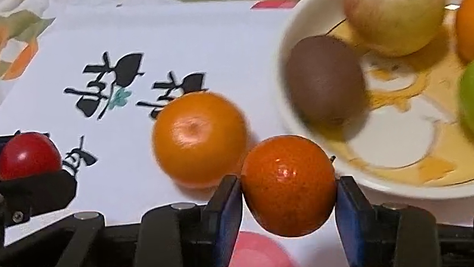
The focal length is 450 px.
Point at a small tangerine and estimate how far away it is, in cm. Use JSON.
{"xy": [289, 185], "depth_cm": 13.1}
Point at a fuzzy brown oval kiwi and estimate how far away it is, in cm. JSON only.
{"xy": [324, 89], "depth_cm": 25.9}
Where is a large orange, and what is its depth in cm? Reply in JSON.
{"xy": [199, 139], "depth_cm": 24.5}
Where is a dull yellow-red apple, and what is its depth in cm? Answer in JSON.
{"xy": [393, 0], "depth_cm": 26.4}
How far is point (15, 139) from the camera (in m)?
0.174
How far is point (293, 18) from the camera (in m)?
0.308
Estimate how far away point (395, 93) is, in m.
0.287
